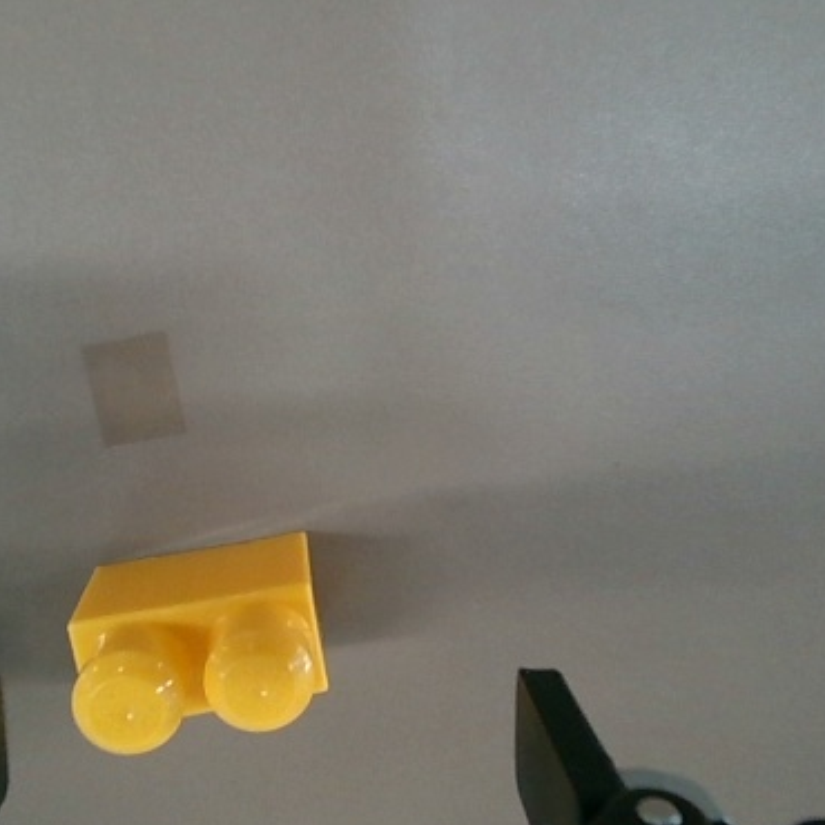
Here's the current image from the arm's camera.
the yellow block how wide
Use millimetres. Answer: 60
How far is the yellow block from where the picture was taken in millimetres? Answer: 224
